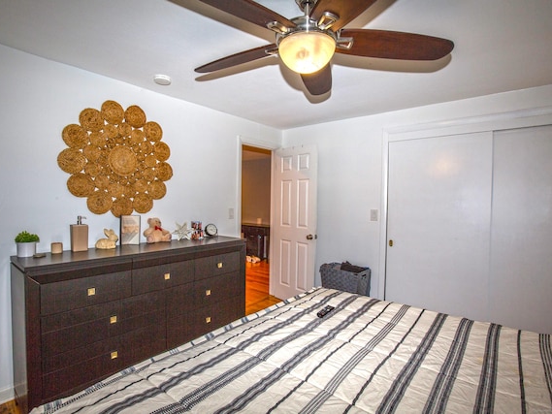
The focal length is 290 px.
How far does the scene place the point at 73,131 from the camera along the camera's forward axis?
2.10m

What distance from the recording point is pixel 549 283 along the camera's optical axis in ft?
8.36

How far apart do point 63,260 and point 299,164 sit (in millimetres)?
2665

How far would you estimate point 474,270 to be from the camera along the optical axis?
282 cm

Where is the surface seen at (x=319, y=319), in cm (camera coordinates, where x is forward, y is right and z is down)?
(163, 24, 62)

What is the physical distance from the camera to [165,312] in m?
2.22

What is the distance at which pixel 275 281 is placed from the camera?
401 cm

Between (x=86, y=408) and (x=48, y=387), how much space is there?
1.13m

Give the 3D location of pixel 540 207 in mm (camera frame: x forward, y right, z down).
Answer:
(2564, 2229, 8)

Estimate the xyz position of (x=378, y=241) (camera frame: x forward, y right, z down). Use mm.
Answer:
(3289, 1132, 386)

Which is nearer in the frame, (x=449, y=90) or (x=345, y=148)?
(x=449, y=90)

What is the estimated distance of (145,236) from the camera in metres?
2.53

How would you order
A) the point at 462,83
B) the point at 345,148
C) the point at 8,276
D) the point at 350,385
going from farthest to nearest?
1. the point at 345,148
2. the point at 462,83
3. the point at 8,276
4. the point at 350,385

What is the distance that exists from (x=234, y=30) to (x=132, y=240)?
178 cm

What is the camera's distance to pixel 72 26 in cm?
158

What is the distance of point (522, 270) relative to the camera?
104 inches

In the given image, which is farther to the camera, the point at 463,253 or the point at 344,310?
the point at 463,253

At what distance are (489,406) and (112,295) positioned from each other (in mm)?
2024

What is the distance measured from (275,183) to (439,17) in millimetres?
2707

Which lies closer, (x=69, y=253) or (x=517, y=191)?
(x=69, y=253)

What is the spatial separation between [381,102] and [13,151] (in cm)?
302

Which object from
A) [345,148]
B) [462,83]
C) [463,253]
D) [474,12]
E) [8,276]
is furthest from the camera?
[345,148]

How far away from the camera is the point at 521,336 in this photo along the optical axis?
4.98 ft
